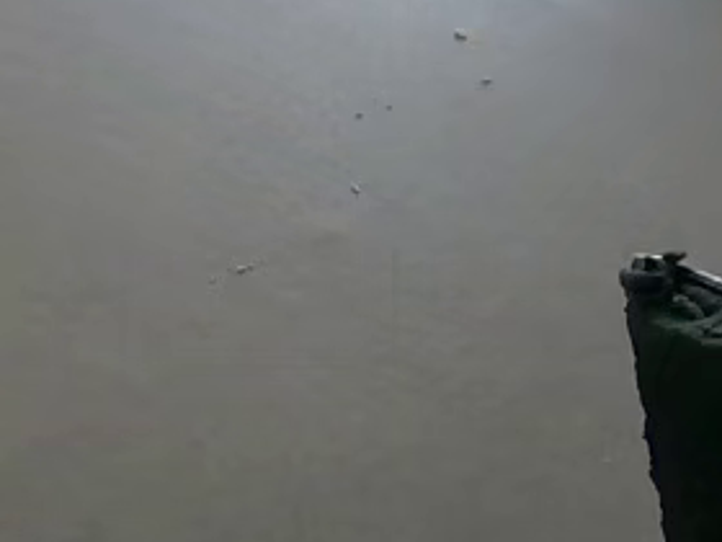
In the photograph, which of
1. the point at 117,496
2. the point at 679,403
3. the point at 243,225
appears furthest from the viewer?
the point at 243,225

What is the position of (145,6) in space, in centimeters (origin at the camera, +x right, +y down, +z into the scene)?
(-5.9, -7.4, 28.2)

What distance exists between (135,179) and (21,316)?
0.049m

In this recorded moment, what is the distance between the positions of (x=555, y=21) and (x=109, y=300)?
0.564 ft

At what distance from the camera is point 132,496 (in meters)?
0.165

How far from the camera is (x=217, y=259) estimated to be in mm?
214

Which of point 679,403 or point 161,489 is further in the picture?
point 161,489

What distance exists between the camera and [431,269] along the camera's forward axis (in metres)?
0.224

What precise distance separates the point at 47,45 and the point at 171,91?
0.122 ft

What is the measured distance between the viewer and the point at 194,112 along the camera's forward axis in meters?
0.250

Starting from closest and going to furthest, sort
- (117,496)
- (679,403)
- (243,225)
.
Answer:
(679,403) < (117,496) < (243,225)

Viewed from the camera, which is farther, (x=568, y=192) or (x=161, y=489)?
(x=568, y=192)

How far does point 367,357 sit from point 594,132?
10.5 cm

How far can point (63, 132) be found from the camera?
0.770ft

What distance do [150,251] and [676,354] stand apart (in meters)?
0.137

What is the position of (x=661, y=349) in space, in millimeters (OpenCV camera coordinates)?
(26, 7, 98)

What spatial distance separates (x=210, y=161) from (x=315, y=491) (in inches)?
3.64

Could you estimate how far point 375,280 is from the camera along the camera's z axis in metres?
0.219

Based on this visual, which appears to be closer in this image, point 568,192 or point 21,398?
point 21,398

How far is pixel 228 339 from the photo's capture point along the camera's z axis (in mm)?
198

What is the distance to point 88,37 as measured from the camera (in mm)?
266

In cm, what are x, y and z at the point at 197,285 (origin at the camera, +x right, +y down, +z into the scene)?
(-3.3, 0.3, 20.7)

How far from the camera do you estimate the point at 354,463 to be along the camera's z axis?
18.0 centimetres
